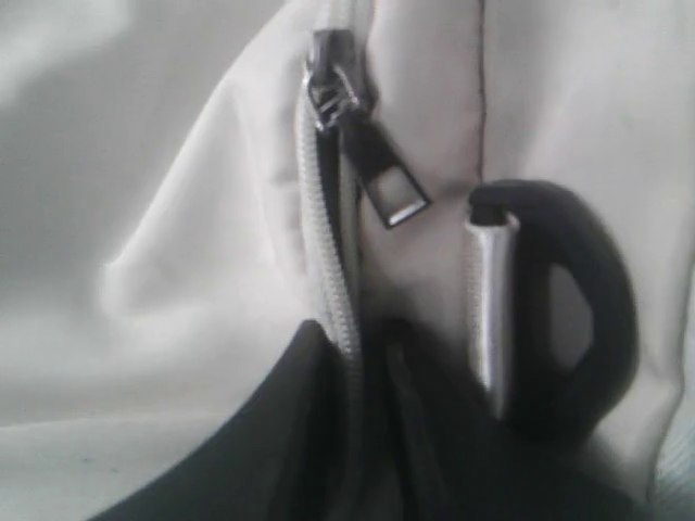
nearer of the spot at pixel (230,274) and the spot at pixel (530,101): The spot at pixel (530,101)
straight-line distance the spot at pixel (230,274) to the spot at pixel (412,67): 91 millimeters
distance camera to the spot at pixel (412,67): 119 millimeters
